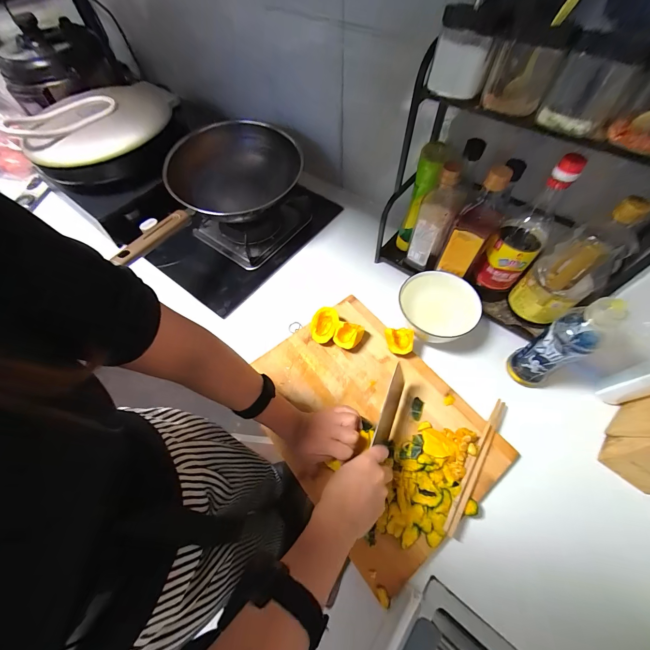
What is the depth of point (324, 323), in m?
0.579
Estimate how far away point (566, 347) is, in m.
0.444
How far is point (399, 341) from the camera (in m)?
0.560
